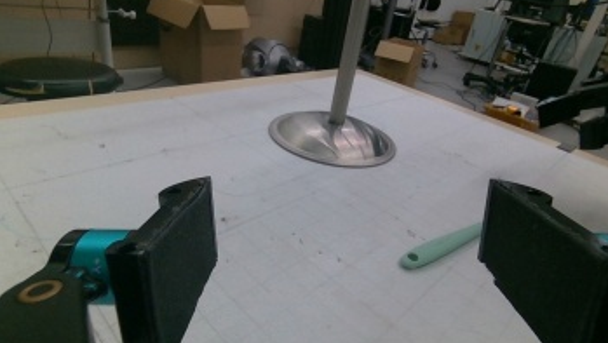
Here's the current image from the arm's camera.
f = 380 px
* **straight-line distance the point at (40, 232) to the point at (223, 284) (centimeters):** 12.4
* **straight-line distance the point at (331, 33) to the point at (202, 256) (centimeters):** 154.9
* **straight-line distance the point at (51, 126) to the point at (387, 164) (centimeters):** 33.6
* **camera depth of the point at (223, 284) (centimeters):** 22.5
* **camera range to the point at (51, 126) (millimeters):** 368
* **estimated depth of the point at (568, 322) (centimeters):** 6.8
